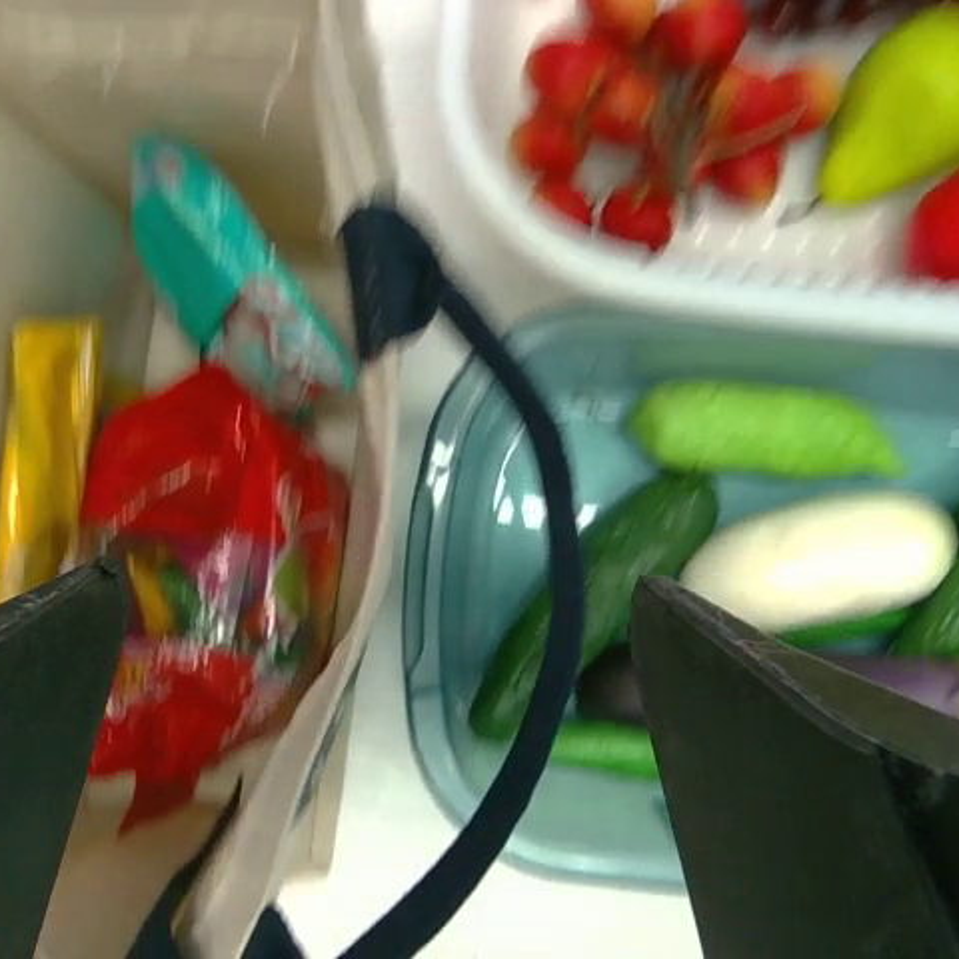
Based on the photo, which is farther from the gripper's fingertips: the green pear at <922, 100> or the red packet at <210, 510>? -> The green pear.
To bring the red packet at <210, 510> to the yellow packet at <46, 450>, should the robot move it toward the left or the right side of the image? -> Left.
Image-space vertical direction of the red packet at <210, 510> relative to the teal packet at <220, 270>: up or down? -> Down.
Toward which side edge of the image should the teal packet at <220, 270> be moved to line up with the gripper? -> Right.
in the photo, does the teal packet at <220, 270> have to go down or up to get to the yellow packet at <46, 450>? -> Down.
